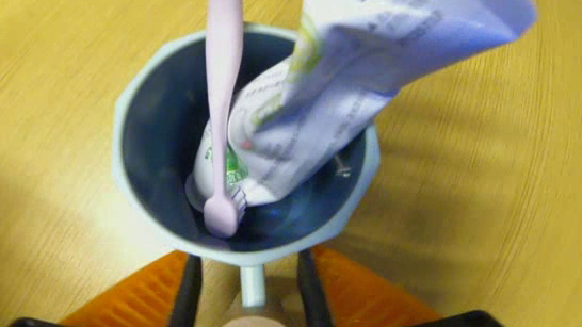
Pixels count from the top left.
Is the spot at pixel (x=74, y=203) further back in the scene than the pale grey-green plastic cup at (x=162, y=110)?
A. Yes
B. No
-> A
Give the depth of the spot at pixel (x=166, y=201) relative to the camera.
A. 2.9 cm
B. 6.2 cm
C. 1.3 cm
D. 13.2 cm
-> D
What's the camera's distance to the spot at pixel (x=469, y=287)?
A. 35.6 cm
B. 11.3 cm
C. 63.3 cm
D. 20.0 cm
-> D
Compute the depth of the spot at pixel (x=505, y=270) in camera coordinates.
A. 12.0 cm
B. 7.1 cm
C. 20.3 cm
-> C
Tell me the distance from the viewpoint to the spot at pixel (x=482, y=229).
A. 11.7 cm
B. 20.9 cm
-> B
